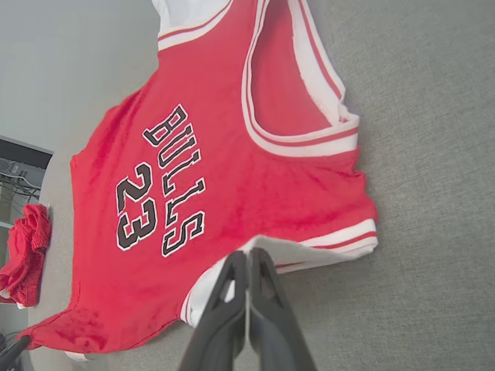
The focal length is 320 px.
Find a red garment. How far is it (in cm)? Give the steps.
Pixel: (16, 281)
Endpoints: (13, 302), (32, 204)
Size in the image = √((32 − 13)² + (302 − 204)²) = 100 px
Physical size ≈ 18.2 cm
Depth = focal length × physical size / size in the image = 320 × 18.2 / 100 = 58.2 cm
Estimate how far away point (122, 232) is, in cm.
37.1
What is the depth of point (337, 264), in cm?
19.9
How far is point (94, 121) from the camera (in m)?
0.525
